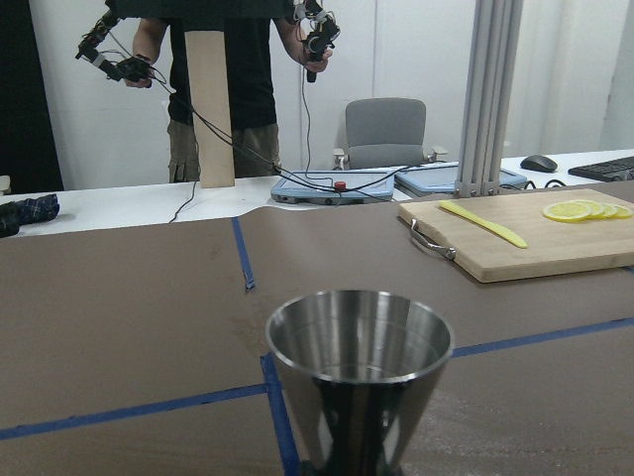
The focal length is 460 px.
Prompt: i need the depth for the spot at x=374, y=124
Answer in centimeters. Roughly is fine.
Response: 251 cm from the camera.

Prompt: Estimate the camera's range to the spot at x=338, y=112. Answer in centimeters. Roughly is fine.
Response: Somewhere near 260 cm.

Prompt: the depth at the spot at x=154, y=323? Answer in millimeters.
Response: About 414 mm from the camera.

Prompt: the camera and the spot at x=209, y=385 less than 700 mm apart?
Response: Yes

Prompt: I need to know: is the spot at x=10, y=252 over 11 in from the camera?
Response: Yes

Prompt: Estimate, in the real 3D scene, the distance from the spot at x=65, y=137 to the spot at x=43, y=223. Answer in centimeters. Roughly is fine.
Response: Roughly 145 cm in a straight line.

